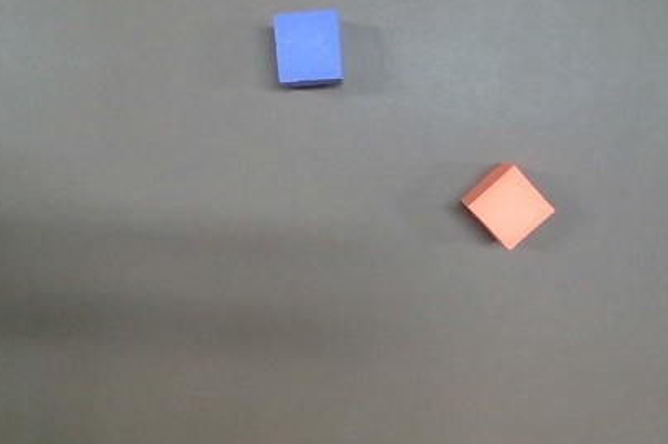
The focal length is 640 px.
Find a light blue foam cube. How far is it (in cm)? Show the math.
Pixel: (306, 35)
Opposite edges: (306, 12), (310, 85)
Apparent span = sqrt((310 - 306)^2 + (85 - 12)^2) = 73 px
True span ≈ 6.4 cm
Distance from the camera = focal length * true span / apparent span = 640 * 6.4 / 73 = 56.1 cm
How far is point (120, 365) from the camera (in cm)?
70.9
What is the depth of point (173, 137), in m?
0.655
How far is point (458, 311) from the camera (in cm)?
69.7
